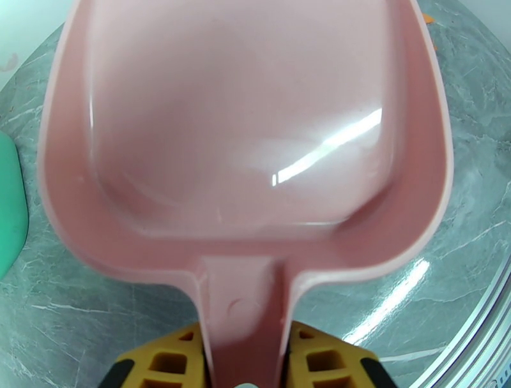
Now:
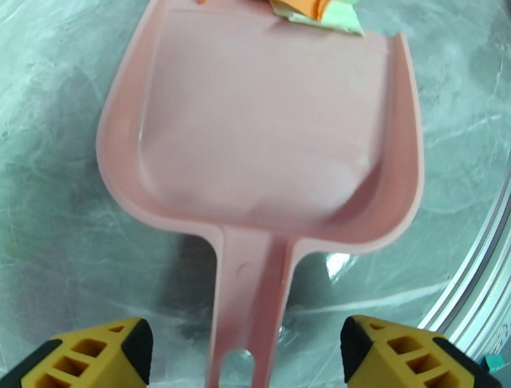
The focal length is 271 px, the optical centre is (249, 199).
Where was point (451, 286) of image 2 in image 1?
[447, 350]
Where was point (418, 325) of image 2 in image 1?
[420, 376]
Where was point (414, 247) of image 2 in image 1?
[421, 324]
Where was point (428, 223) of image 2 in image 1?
[433, 309]
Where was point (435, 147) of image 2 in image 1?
[444, 258]
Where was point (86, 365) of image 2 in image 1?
on the gripper
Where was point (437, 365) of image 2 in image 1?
on the gripper
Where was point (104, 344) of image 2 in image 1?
on the gripper
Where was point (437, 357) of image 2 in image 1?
on the gripper
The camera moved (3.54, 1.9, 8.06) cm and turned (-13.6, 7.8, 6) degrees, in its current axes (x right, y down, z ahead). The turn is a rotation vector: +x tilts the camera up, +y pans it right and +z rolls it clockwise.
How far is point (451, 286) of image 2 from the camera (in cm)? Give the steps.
Match in image 1: (447, 350)
Lens distortion: too large to triangulate
Estimated depth ~ 13.3 cm
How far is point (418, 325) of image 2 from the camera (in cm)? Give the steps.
Match in image 1: (420, 376)
Lens distortion: too large to triangulate
Estimated depth ~ 13.1 cm
